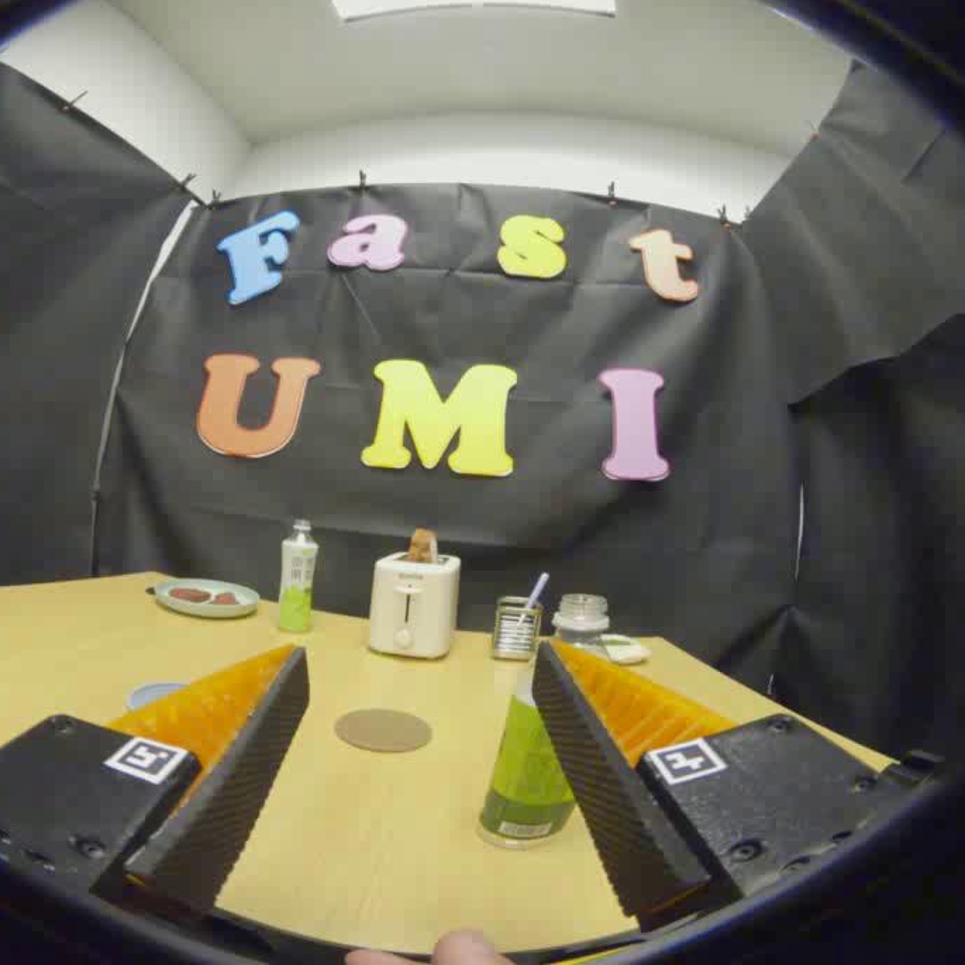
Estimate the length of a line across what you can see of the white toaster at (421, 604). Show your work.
Physical size ≈ 13.0 cm
Edges: (371, 602), (457, 607)
Size in the image = √((457 − 371)² + (607 − 602)²) = 86 px
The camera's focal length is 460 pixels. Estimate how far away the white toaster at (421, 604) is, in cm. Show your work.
Depth = focal length × physical size ÷ size in the image = 460 × 13.0 ÷ 86 = 69.5 cm
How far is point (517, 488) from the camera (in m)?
0.97
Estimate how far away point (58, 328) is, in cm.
86.5
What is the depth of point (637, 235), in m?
1.06
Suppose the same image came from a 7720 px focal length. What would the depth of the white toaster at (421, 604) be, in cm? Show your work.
Depth = focal length × physical size ÷ size in the image = 7720 × 13.0 ÷ 86 = 1167.0 cm
